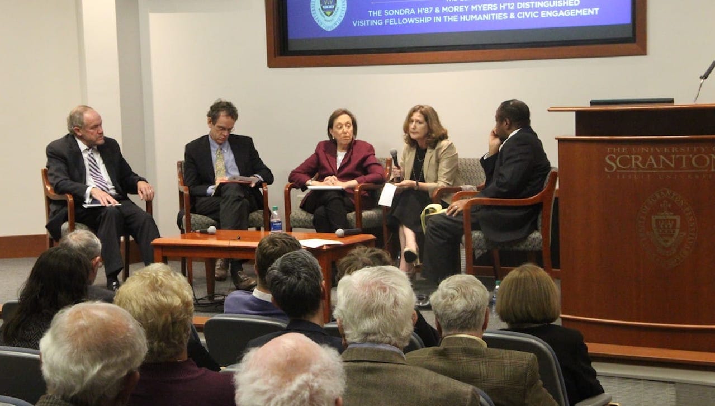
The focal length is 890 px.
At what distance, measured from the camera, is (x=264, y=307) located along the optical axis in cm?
336

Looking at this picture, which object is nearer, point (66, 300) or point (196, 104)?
point (66, 300)

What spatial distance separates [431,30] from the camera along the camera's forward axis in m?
6.52

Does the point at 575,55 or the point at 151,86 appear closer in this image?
the point at 575,55

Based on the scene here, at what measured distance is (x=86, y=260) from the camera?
293cm

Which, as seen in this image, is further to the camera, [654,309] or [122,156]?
[122,156]

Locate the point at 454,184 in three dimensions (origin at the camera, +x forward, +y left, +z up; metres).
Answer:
(6.11, -0.66, 0.13)

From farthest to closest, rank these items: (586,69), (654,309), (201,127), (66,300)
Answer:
(201,127) → (586,69) → (654,309) → (66,300)

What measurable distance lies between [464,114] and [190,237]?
2285 mm

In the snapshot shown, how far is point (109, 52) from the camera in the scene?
22.9ft

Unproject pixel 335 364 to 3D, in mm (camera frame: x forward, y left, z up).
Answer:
(1531, 38, -276)

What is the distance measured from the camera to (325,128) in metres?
6.96

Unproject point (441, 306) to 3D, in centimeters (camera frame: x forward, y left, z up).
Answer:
(244, -23, -28)

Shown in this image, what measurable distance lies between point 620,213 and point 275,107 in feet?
12.5

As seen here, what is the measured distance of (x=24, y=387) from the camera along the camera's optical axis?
2475 mm

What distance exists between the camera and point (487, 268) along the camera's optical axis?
621 centimetres

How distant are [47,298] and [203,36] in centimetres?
464

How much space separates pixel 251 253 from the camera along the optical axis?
502 cm

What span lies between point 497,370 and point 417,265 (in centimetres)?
385

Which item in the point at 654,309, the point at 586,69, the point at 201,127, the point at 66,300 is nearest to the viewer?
the point at 66,300

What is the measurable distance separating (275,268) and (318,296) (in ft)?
0.55

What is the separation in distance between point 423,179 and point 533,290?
137 inches

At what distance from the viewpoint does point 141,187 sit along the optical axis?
6035mm
